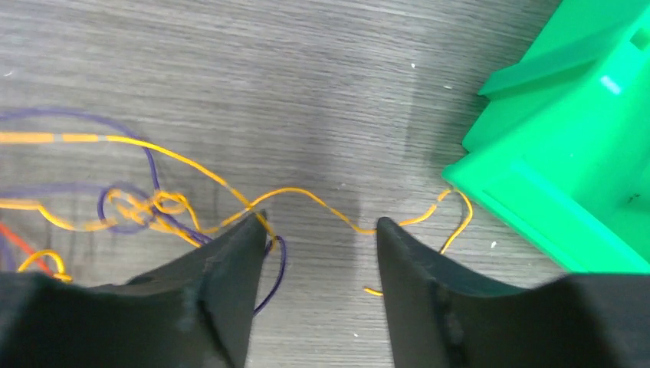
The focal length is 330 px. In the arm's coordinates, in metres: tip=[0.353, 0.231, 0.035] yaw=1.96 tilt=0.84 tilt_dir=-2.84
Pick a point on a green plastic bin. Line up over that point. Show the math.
Green plastic bin: at (553, 168)
Spot straight below the gripper: (316, 216)
Error right in the image ≈ 0.133 m
Error up in the image ≈ 0.026 m
Image right, in the arm's axes = (cos(yaw), sin(yaw)) = (cos(1.96), sin(1.96)) = (-0.379, 0.925)
Image up, in the arm's axes = (-sin(yaw), cos(yaw)) = (-0.925, -0.379)
Move = error right × image right + error up × image up = 0.133 × (-0.379, 0.925) + 0.026 × (-0.925, -0.379) = (-0.074, 0.113) m
Target = tip + move = (0.353, 0.231) + (-0.074, 0.113) = (0.279, 0.344) m
Distance to move = √((-0.074)² + 0.113²) = 0.135 m
Lined up to begin with (within 0.02 m)? 0.135 ≥ 0.02, so no
